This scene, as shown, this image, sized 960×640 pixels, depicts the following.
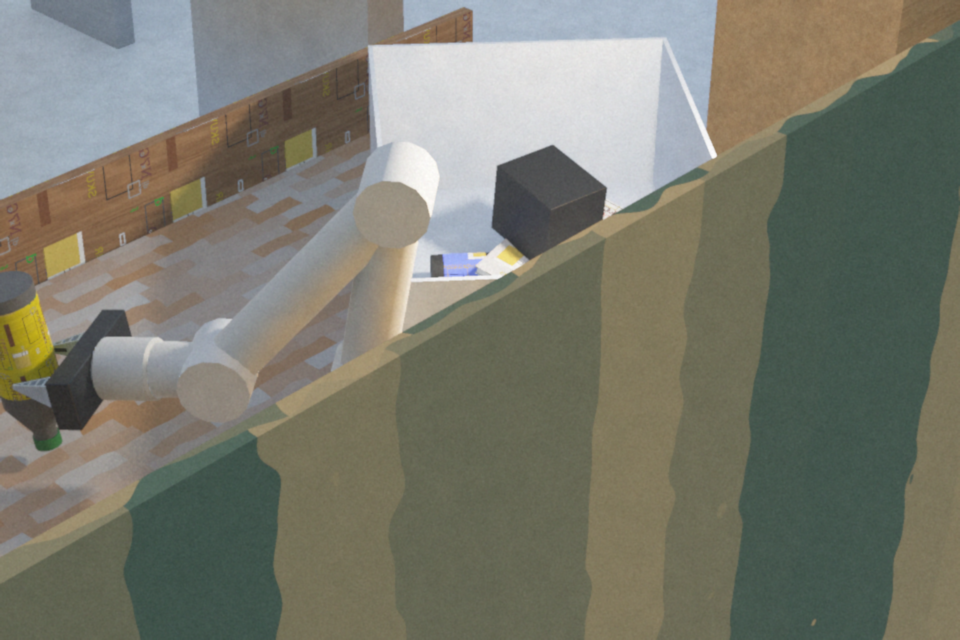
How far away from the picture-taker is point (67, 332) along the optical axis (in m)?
2.244

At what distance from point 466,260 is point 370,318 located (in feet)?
1.502

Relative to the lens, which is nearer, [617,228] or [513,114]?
[617,228]

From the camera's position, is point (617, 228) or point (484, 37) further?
point (484, 37)

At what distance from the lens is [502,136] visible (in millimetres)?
2518

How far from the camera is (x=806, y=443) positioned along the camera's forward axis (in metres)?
1.823

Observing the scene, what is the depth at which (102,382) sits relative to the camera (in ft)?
6.248

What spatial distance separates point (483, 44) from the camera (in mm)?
2441

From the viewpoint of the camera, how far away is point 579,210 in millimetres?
2243

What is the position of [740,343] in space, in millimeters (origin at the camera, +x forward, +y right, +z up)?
(1637, 232, -21)

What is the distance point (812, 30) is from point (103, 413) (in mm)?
2099

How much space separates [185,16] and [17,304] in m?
3.596

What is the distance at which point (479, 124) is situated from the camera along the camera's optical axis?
2505 millimetres

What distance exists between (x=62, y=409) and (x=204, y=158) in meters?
0.713

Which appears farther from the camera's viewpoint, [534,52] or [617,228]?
[534,52]

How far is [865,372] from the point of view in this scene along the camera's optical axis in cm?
186.4

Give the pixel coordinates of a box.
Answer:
(544, 200)

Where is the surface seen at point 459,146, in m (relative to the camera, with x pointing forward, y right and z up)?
(2.520, -0.028, 0.238)
